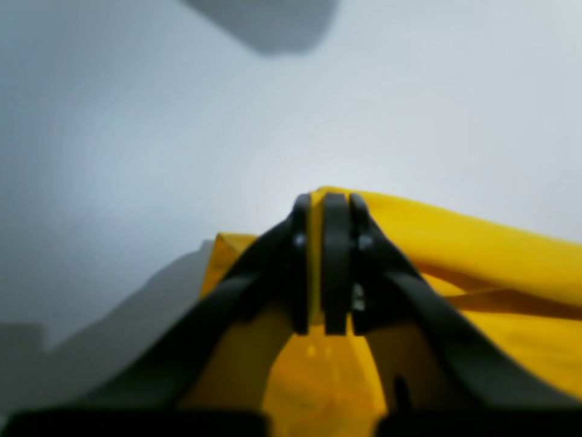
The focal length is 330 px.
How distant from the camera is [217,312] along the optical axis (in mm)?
68

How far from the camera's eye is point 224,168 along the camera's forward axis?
0.712 ft

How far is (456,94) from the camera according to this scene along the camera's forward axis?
0.258 metres

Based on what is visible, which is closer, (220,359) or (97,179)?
(220,359)

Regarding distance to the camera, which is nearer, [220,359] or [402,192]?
[220,359]

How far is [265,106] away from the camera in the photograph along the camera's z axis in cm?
22.8

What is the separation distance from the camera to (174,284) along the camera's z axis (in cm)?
20.1

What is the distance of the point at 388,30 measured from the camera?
25.6cm

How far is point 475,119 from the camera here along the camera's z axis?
257mm

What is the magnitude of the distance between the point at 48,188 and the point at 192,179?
7.6cm

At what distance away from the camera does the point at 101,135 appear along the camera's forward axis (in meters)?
0.207

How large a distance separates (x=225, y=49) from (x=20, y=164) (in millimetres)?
139

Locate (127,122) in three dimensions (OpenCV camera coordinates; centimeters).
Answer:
(-9.8, -5.8, 21.1)

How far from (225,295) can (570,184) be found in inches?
12.82

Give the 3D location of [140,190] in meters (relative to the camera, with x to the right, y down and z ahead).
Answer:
(-0.089, -0.017, 0.206)

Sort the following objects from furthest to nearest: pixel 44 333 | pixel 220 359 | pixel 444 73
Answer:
pixel 444 73
pixel 44 333
pixel 220 359

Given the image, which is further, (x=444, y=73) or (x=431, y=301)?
(x=444, y=73)

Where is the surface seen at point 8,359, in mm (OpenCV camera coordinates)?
(-145, 73, 183)

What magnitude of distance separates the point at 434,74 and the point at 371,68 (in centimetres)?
5.6

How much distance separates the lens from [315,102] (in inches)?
9.24

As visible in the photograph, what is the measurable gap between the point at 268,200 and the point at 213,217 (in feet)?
0.117

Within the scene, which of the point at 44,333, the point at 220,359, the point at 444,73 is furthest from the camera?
the point at 444,73
